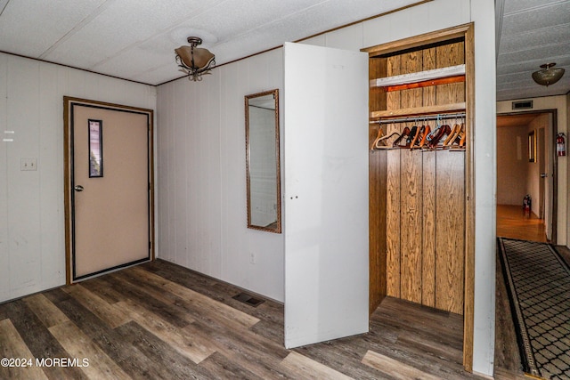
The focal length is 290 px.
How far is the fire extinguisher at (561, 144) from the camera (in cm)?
469.5
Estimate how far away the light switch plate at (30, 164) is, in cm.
307.6
